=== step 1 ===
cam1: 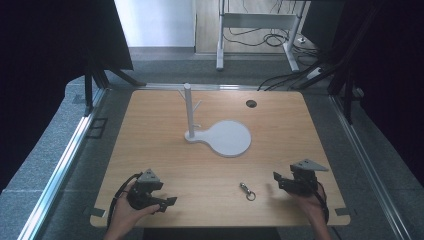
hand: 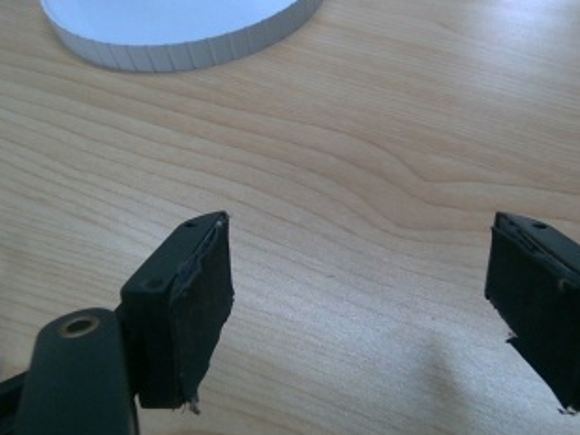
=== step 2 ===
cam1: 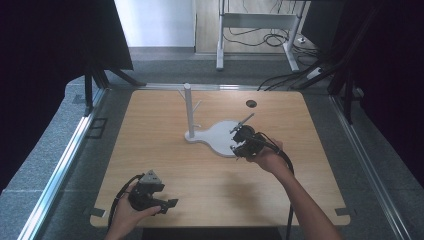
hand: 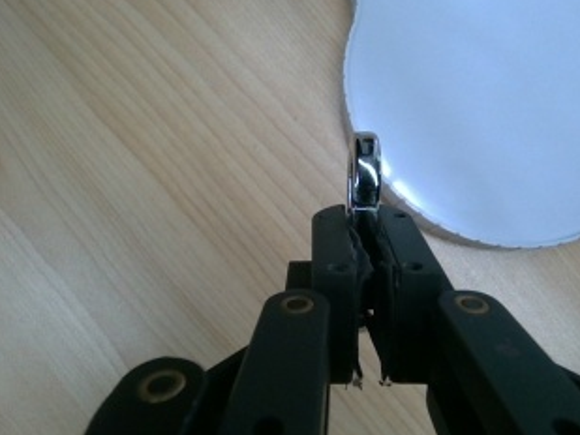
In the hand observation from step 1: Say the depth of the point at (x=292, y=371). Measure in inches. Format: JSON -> {"answer_in": 5.0}
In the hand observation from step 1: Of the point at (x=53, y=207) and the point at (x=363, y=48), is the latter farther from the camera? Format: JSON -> {"answer": true}
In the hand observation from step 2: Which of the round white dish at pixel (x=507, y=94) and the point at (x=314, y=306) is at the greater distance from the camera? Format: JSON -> {"answer": "round white dish at pixel (x=507, y=94)"}
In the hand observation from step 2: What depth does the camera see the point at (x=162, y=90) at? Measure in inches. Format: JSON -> {"answer_in": 8.7}
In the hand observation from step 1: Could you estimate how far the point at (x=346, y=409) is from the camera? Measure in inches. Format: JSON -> {"answer_in": 4.7}
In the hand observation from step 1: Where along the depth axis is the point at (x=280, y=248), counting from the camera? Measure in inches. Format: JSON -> {"answer_in": 6.0}
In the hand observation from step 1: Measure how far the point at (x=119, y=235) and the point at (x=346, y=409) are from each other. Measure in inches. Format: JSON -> {"answer_in": 4.1}
